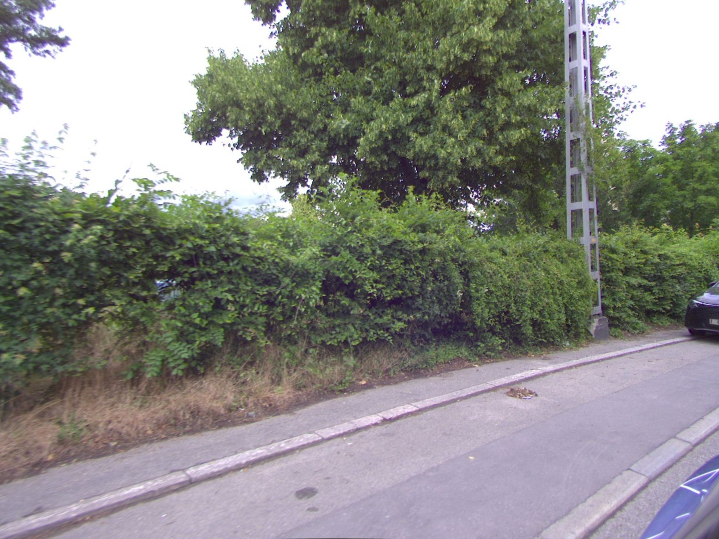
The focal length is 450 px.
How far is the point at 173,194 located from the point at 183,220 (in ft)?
1.13

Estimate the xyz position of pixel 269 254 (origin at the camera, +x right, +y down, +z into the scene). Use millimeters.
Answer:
(-961, -152, 4728)

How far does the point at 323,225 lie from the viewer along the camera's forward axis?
5.35 m

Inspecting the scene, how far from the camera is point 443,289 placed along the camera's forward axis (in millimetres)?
6208

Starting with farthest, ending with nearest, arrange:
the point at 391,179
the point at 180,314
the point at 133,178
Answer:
the point at 391,179 → the point at 180,314 → the point at 133,178

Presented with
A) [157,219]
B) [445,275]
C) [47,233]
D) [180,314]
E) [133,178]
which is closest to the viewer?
[47,233]

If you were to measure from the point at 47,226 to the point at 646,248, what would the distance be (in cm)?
1114

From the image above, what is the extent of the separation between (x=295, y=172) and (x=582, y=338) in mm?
6366

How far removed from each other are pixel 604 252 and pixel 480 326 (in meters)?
4.04

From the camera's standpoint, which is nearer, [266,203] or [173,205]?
[173,205]

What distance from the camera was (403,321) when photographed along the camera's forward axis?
19.6 ft

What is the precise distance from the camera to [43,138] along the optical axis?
10.6ft

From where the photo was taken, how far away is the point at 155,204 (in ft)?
15.4

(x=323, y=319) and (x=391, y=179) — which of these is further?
(x=391, y=179)

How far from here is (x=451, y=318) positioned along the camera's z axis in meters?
6.97

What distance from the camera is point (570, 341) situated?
8007mm

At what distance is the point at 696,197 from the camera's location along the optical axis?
2186 cm

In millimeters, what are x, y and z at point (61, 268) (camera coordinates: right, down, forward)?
(-2302, -3, 3331)

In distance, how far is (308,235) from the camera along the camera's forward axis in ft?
17.0

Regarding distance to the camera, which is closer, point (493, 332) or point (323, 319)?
point (323, 319)

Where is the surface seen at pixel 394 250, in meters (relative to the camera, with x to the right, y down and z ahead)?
(0.43, -0.22, 5.56)

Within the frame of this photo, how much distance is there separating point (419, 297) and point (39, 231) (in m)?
4.16

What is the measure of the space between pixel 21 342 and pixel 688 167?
2699cm
